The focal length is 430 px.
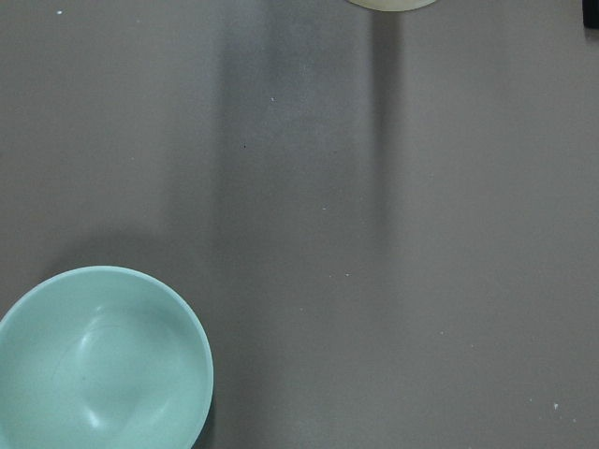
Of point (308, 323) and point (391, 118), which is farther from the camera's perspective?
point (391, 118)

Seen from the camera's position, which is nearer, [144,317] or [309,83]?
[144,317]

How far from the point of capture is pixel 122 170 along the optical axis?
32.6 cm

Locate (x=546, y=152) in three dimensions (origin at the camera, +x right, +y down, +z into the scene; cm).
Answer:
(19.7, -5.6, 34.5)

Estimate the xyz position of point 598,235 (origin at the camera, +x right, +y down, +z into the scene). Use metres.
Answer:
(0.235, 0.010, 0.338)

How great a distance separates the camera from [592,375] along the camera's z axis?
0.32 metres

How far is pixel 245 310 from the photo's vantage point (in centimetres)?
31.8

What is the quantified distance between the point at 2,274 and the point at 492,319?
36.4 centimetres

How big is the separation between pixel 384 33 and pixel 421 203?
0.467 ft

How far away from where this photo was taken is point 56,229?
12.54 inches

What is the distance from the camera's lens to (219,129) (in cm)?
33.4

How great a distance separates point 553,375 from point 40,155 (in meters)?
0.42

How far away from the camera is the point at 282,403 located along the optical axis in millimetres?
311

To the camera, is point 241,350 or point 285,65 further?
point 285,65

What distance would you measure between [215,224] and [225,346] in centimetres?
9.0

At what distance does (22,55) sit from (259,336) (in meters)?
0.28

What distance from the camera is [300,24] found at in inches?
13.70

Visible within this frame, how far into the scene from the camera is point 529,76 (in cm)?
35.2

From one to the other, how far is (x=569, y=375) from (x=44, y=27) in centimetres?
48.5

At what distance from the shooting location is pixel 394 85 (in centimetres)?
34.5

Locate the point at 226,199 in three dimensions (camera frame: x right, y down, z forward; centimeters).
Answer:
(-5.5, -1.8, 32.8)
